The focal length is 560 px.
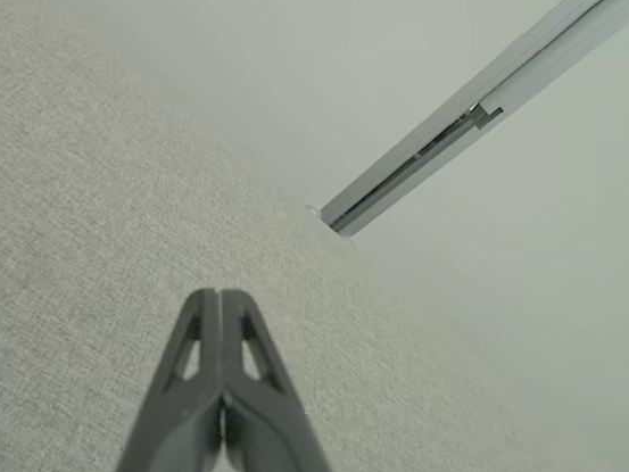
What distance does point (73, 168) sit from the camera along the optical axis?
0.831 feet

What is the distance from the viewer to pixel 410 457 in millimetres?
306

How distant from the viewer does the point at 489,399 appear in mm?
470

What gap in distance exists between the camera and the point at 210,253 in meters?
0.293

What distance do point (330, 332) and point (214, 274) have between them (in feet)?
0.287

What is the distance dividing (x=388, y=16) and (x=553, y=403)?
0.735 metres

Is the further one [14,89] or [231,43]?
[231,43]

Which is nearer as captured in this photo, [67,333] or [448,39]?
[67,333]

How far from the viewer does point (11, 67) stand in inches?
10.75

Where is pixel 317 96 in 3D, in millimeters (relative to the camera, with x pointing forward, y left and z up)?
(755, -3, 185)

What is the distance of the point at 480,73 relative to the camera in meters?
0.741

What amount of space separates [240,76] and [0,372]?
2.078 ft

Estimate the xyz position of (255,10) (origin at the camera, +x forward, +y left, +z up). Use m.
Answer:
(0.700, 0.074, 0.280)

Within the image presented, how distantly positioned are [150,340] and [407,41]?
0.605 meters

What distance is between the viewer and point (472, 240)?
871mm

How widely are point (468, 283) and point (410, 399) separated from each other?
591 mm

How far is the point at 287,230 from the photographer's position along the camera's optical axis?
1.280ft

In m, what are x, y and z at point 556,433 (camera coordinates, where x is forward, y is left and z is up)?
(0.562, -0.233, -0.192)

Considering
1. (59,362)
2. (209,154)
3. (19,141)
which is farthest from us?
(209,154)

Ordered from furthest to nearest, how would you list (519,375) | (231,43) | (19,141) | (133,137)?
(519,375), (231,43), (133,137), (19,141)

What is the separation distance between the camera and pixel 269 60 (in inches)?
28.77

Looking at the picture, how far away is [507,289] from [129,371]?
0.806m

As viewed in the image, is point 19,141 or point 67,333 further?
point 19,141
